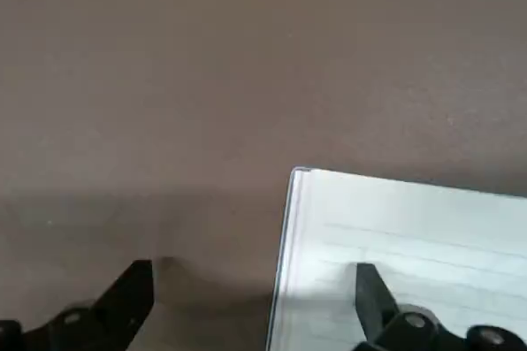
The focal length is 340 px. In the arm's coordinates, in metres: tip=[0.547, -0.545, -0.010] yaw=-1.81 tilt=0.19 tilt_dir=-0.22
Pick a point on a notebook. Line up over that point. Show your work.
Notebook: at (468, 255)
Where the gripper would land: (255, 266)
Error right in the image ≈ 0.089 m
Error up in the image ≈ 0.008 m
Image right, in the arm's axes = (cos(yaw), sin(yaw)) = (cos(-1.81), sin(-1.81)) = (-0.237, -0.972)
Image up, in the arm's axes = (-sin(yaw), cos(yaw)) = (0.972, -0.237)
Move = error right × image right + error up × image up = 0.089 × (-0.237, -0.972) + 0.008 × (0.972, -0.237) = (-0.013, -0.088) m
Goal = tip + move = (0.547, -0.545) + (-0.013, -0.088) = (0.534, -0.633) m
Length of the move = √((-0.013)² + (-0.088)²) = 0.089 m
Already lined up (within 0.02 m)? 0.089 ≥ 0.02, so no
